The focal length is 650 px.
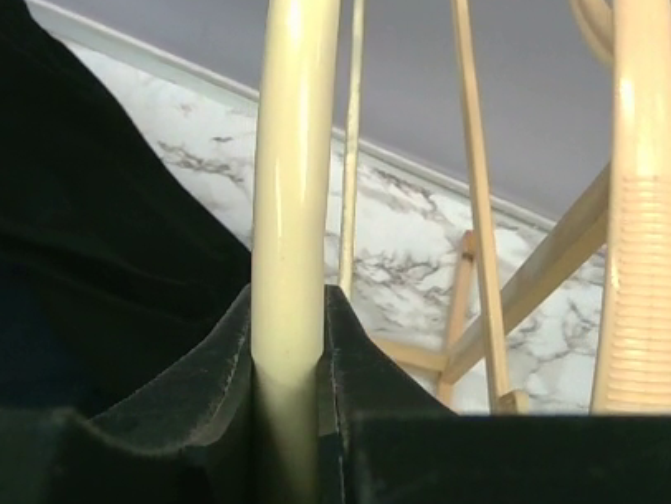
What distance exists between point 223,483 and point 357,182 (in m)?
0.590

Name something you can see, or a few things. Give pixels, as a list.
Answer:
- hanger [298, 111]

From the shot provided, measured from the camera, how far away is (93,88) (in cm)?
45.4

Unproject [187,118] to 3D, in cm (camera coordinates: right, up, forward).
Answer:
(-15.7, 14.2, 67.9)

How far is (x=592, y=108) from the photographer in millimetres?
511

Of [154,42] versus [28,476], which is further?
[154,42]

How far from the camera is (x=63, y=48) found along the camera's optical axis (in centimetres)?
43.9

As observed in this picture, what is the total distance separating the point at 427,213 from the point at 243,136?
20.6 cm

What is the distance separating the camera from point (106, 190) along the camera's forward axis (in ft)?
1.363

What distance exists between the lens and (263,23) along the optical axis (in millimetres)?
600

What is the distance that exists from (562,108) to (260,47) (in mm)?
294

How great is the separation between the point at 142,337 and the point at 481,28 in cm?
33.3

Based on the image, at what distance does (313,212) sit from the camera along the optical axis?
0.325 feet

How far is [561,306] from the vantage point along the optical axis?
0.614 metres

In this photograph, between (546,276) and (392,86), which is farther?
(392,86)

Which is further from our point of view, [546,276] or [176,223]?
[176,223]

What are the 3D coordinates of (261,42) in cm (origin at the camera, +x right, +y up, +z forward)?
(-7.3, 20.7, 62.6)

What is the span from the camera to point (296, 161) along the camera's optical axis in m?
0.098
